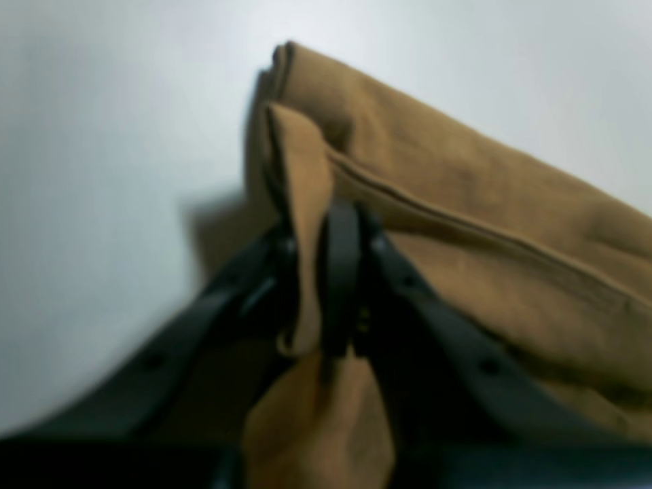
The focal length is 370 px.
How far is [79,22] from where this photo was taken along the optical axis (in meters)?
0.119

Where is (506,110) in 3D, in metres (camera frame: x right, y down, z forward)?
(0.089, -0.066, 0.184)

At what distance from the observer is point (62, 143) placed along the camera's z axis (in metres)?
0.117

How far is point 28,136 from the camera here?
0.114 m

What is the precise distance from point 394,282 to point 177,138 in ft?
0.307

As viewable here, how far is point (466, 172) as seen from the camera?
152mm

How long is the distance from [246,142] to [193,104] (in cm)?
2.2

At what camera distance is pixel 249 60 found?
0.140 metres

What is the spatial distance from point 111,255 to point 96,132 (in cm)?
4.1

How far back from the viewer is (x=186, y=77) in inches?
5.16

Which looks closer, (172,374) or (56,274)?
(172,374)

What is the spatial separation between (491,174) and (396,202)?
0.155 feet

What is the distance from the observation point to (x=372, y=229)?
10.5 cm

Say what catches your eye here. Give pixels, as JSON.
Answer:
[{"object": "t-shirt", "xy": [489, 230]}]

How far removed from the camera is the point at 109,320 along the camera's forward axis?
0.122 metres

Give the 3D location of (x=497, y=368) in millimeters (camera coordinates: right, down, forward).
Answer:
(29, 21, 63)

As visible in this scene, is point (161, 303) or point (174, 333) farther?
point (161, 303)

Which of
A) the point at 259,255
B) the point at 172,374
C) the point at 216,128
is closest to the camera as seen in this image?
the point at 172,374
